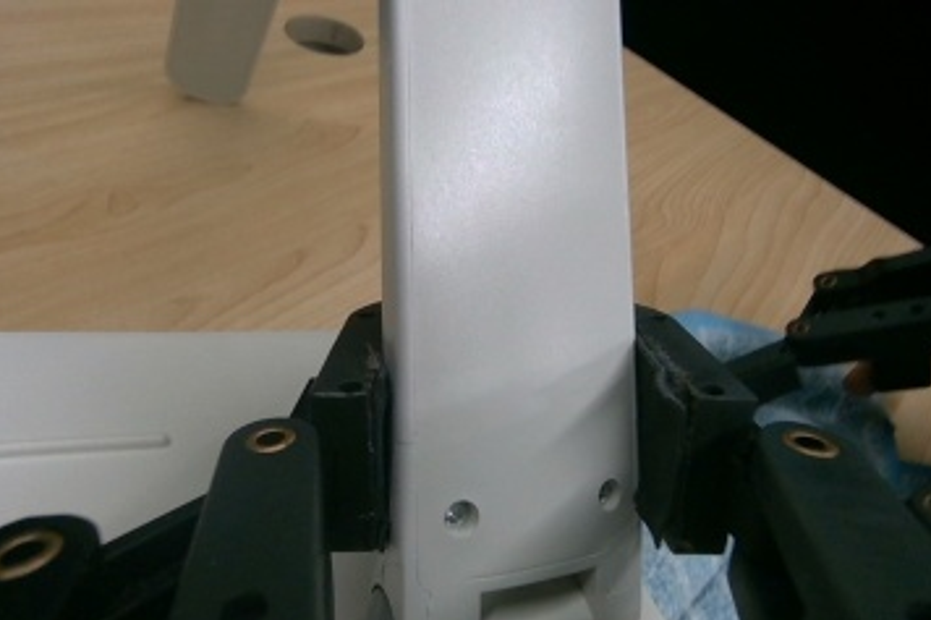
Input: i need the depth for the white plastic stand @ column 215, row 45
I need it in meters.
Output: 0.259
